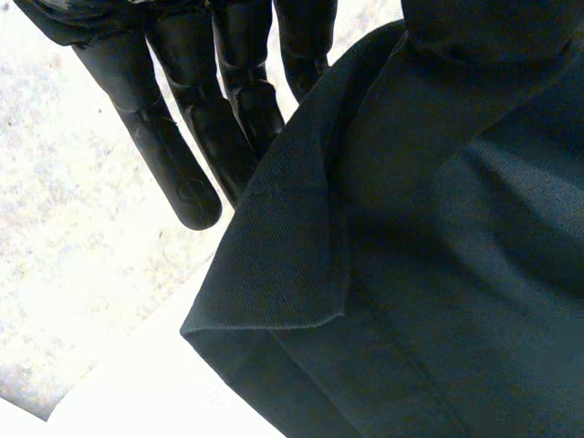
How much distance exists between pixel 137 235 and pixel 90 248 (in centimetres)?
7.6

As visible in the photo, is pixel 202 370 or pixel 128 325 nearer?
pixel 202 370

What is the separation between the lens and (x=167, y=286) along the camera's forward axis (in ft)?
2.209

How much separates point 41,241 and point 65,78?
25.8cm

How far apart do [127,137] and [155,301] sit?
301 millimetres

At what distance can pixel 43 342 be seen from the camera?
59.8cm

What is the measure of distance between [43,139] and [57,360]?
0.375 metres

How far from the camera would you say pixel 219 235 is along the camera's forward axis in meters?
0.704

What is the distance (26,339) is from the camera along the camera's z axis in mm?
587

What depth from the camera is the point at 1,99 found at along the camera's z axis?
517 mm

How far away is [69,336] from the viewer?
0.615m

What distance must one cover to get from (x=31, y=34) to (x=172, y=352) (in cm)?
50.9

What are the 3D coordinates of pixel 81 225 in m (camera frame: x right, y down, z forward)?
(-0.352, 0.006, 0.592)

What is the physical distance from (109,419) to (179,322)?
15.8 cm

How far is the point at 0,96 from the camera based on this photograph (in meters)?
0.515

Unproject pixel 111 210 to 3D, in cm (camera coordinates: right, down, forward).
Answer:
(-30.9, -2.0, 60.8)

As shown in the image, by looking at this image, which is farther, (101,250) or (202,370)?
(101,250)

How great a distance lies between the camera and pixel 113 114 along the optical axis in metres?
0.584

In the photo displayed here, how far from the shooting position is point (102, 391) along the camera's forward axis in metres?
0.560

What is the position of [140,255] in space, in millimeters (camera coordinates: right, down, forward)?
(-273, 60, 643)
